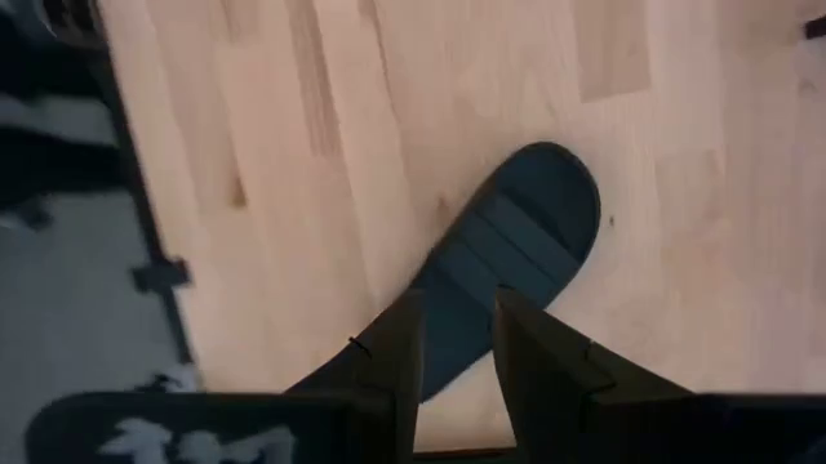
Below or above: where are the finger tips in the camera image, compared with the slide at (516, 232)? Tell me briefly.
The finger tips appear below the slide at (516, 232) in the camera image.

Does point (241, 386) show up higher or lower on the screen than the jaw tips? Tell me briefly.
In the 2D image, point (241, 386) appears lower than the jaw tips.

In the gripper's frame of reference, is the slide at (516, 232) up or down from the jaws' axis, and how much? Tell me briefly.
Go 4.7 centimetres down.

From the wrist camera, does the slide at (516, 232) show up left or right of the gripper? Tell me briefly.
Measured against the claw, the slide at (516, 232) lies right.

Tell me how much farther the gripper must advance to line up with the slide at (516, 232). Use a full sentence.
The along-axis distance from the fingertips to the slide at (516, 232) works out to 18.1 centimetres.

